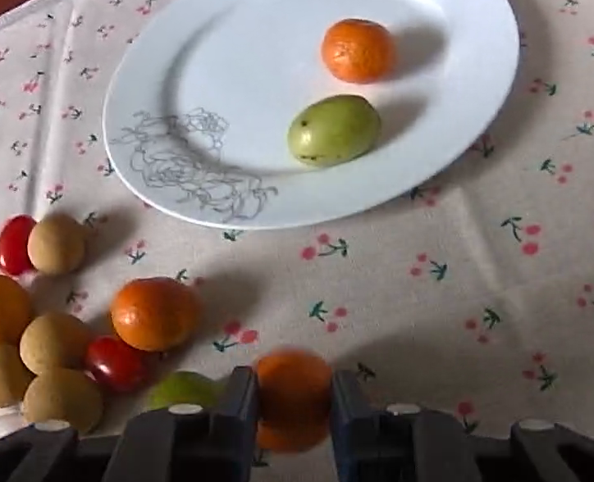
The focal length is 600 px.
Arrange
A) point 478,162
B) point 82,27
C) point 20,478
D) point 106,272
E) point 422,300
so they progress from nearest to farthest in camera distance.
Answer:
1. point 20,478
2. point 422,300
3. point 478,162
4. point 106,272
5. point 82,27

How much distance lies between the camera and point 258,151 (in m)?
0.266

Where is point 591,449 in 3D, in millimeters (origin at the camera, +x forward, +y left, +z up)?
(78, -43, -30)

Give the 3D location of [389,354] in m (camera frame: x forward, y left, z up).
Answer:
(0.202, -0.031, -0.038)

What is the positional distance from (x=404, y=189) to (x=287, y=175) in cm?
5.2

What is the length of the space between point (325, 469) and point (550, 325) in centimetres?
8.9

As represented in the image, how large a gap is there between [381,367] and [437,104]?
0.380ft

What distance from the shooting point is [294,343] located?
0.215m

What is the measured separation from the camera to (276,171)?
0.255 meters

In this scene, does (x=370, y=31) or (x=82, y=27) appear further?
(x=82, y=27)

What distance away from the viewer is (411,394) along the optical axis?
0.193 m

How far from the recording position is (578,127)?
233 mm

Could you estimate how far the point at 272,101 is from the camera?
28.1 cm

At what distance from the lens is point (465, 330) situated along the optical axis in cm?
19.9

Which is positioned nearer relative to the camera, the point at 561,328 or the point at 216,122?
the point at 561,328

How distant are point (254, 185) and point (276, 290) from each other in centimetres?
4.7

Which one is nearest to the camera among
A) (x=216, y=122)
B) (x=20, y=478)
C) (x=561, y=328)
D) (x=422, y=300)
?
(x=20, y=478)

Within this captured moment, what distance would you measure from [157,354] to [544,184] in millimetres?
163

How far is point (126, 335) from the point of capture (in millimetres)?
214

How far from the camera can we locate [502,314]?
7.81 inches

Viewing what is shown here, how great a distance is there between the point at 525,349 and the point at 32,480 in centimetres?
16.2

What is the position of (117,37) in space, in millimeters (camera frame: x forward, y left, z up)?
(356, 112, 128)
